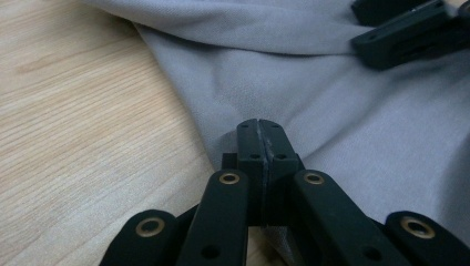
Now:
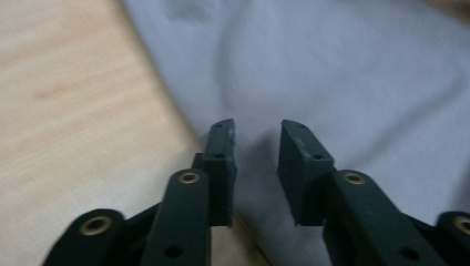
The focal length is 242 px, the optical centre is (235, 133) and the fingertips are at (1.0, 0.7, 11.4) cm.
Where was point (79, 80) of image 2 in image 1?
[63, 56]
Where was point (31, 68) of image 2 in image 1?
[12, 44]
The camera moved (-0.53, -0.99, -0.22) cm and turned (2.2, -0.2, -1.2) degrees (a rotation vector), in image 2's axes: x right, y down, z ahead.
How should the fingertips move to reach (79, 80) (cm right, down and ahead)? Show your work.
Same point in image 1: (63, 56)
Lens distortion: small
Without the rotation = (63, 56) rotated by (-2.2, 0.2, 1.2) degrees = (68, 63)
Disparity in y = 63 − 80 = -17 px
Pixels from centre = 63 − 133 = -70 px
Depth = (focal length × move down − pixels from centre × move ahead) ÷ disparity = (242 × (-0.99) − (-70) × (-0.22)) ÷ (-17) = (-239.58 − 15.4) ÷ (-17) = -254.98 ÷ (-17) = 15.0 cm
Right of the camera = (x − centre x) × depth ÷ focal length = (79 − 235) × 15.0 ÷ 242 = -9.7 cm
Down from the camera = (y − centre y) × depth ÷ focal length = (80 − 133) × 15.0 ÷ 242 = -3.3 cm
From the fingertips = (right, down, depth) − fingertips = (-9.7, -3.3, 15.0) − (1.0, 0.7, 11.4) = (-10.7, -4.0, 3.6) cm
Would the fingertips close on that exact spot? no
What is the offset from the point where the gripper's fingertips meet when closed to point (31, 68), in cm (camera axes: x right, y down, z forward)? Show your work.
Same point in image 1: (12, 44)
Lens distortion: small
Without the rotation = (12, 44) rotated by (-2.2, 0.2, 1.2) degrees = (18, 50)
Disparity in y = 50 − 68 = -18 px
Pixels from centre = 50 − 133 = -83 px
Depth = (focal length × move down − pixels from centre × move ahead) ÷ disparity = (242 × (-0.99) − (-83) × (-0.22)) ÷ (-18) = (-239.58 − 18.26) ÷ (-18) = -257.84 ÷ (-18) = 14.3 cm
Right of the camera ≈ -12.2 cm
Down from the camera ≈ -3.9 cm
From the fingertips = (right, down, depth) − fingertips = (-12.2, -3.9, 14.3) − (1.0, 0.7, 11.4) = (-13.2, -4.6, 2.9) cm
Would the fingertips close on that exact spot? no
